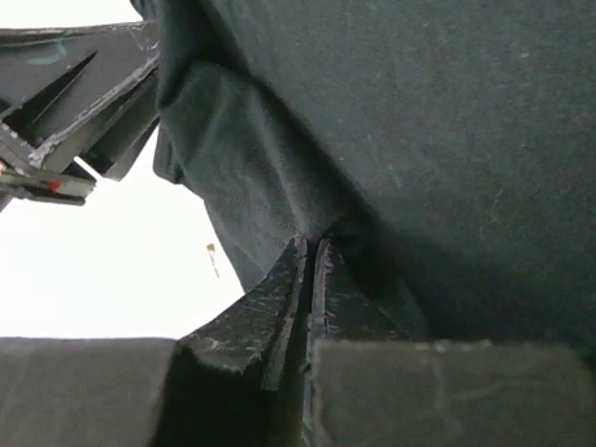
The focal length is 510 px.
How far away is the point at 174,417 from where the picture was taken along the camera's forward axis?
3.7 centimetres

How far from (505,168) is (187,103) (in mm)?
141

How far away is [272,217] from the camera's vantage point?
7.23 inches

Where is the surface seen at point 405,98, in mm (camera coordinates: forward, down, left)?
(97, -24, -21)

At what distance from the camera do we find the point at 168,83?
0.635ft

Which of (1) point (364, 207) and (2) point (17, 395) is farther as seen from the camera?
(1) point (364, 207)

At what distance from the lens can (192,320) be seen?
757 mm

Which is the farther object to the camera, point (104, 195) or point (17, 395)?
point (104, 195)

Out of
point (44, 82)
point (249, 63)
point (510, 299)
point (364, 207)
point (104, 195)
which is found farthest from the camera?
point (104, 195)

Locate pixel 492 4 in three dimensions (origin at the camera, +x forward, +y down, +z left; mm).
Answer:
(66, -30, -27)

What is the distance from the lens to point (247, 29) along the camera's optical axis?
6.17 inches

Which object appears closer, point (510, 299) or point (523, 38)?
point (523, 38)

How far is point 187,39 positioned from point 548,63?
6.12 inches

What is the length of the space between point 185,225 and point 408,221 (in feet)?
1.889

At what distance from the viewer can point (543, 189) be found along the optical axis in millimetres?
74

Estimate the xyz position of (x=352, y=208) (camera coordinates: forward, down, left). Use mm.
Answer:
(140, -4, -15)

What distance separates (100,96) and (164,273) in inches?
19.72

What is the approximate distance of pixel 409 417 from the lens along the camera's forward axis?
32 mm

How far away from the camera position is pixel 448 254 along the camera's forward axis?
108 mm

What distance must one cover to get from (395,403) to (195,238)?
26.28 inches

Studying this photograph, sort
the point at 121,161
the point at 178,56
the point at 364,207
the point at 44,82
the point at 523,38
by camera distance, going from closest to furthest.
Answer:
the point at 523,38 < the point at 364,207 < the point at 178,56 < the point at 44,82 < the point at 121,161

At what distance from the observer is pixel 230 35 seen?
176 mm

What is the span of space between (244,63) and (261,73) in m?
0.015
